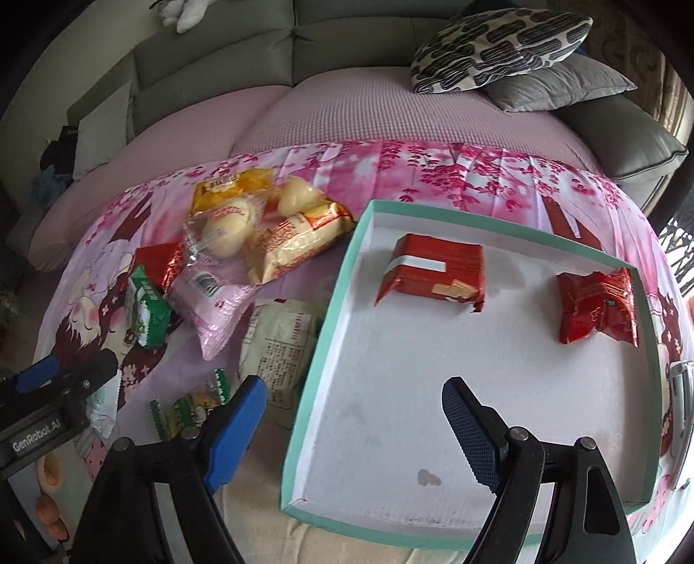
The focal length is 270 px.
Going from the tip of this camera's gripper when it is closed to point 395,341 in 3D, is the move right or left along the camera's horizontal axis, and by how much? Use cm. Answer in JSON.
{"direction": "right", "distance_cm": 2.9}

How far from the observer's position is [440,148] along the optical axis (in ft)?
0.996

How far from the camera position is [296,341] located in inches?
6.71

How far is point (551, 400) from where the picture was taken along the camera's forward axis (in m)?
0.144

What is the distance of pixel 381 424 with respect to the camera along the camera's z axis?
0.155m

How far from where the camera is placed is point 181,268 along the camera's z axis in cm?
22.9

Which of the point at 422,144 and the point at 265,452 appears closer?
the point at 265,452

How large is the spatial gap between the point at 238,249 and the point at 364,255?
109 mm

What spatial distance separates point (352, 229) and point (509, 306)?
140 millimetres

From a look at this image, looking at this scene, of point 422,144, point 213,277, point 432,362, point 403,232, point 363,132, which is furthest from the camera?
point 363,132

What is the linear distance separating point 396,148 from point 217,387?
332mm

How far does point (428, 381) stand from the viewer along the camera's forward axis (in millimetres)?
165

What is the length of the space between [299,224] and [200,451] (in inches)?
6.69

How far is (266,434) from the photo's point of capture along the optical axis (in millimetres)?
160

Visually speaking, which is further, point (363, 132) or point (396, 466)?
point (363, 132)

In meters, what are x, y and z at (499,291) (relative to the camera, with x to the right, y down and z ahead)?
(0.117, -0.011, 0.189)

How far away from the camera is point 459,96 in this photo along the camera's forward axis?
36.1 cm

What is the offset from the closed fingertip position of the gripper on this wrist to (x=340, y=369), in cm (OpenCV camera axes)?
(-0.9, 0.6, 4.5)

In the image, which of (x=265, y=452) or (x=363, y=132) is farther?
(x=363, y=132)

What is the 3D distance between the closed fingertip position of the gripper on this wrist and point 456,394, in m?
0.052

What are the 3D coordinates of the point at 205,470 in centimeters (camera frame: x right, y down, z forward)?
(-4.2, 4.7, 5.8)

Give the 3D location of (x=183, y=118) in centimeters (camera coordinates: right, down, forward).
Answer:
(-53.6, -59.9, 56.2)

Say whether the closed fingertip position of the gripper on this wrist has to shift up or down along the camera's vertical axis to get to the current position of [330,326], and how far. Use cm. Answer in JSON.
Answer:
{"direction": "up", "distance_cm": 2.4}

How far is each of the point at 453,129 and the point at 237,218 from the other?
1.150ft

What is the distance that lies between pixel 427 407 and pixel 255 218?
196 mm

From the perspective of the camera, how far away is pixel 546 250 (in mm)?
191

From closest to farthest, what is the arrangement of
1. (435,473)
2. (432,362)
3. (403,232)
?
1. (435,473)
2. (432,362)
3. (403,232)
